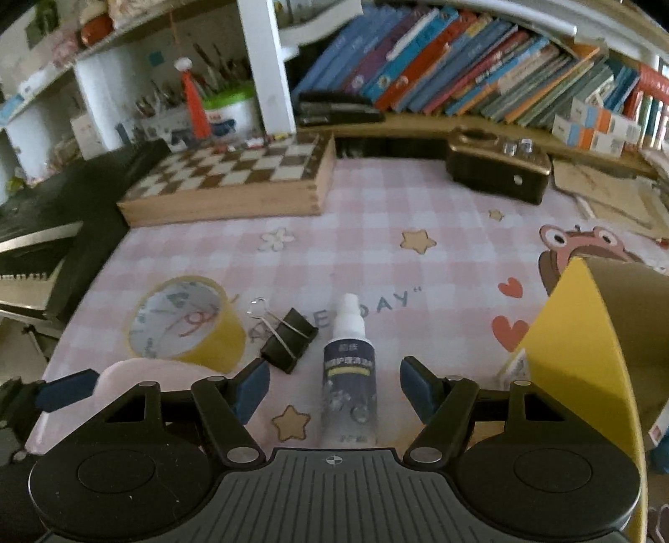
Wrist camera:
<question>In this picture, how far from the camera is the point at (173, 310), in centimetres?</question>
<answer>About 24.8 cm.</answer>
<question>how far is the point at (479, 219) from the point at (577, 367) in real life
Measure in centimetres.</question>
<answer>About 24.6 cm.</answer>
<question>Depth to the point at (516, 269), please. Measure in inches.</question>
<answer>About 10.3 in.</answer>
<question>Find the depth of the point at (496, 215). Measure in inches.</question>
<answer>About 12.5 in.</answer>
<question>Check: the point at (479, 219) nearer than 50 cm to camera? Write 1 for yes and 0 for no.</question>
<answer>1</answer>
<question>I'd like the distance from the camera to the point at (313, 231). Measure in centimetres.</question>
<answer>About 32.0 cm.</answer>
